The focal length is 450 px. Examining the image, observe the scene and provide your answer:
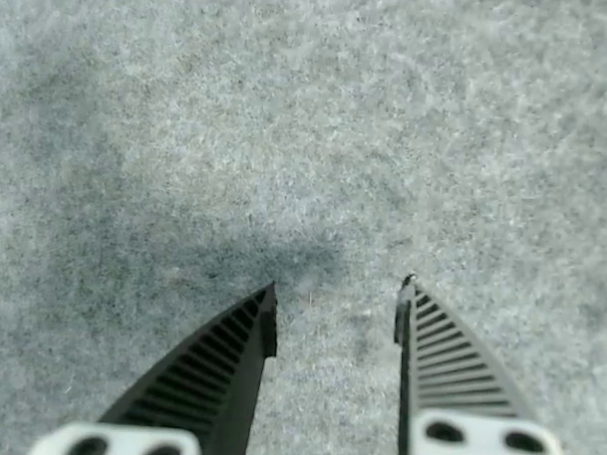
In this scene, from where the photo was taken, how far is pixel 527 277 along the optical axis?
0.145 meters

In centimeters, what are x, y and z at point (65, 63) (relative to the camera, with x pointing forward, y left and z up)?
(18.0, 9.5, 6.5)

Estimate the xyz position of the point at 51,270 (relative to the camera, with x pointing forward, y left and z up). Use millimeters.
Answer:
(178, 100, -17)

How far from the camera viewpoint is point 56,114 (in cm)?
18.0

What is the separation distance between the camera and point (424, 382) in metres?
0.087

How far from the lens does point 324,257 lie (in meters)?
0.157

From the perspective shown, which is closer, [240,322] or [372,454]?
[240,322]

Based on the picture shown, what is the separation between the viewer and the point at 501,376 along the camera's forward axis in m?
0.088

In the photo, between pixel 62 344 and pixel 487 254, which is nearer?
pixel 487 254

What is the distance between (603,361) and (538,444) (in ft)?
0.293

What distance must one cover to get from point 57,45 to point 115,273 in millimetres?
95

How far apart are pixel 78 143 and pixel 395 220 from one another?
0.413 ft

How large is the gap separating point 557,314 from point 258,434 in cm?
10.8

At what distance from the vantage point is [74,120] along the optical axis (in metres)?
0.178

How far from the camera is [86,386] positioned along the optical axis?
17.3cm

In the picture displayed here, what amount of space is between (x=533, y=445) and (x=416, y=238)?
0.087 m

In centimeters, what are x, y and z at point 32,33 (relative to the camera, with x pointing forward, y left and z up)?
(18.3, 11.0, 7.9)

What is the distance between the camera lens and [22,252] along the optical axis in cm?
18.1

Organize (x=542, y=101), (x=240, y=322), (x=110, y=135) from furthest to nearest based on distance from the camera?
(x=110, y=135) → (x=542, y=101) → (x=240, y=322)

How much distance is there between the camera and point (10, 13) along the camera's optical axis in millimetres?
186

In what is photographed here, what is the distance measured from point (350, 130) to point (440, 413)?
0.104m

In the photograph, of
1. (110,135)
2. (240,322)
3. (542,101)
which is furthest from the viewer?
(110,135)

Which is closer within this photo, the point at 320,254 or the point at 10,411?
the point at 320,254
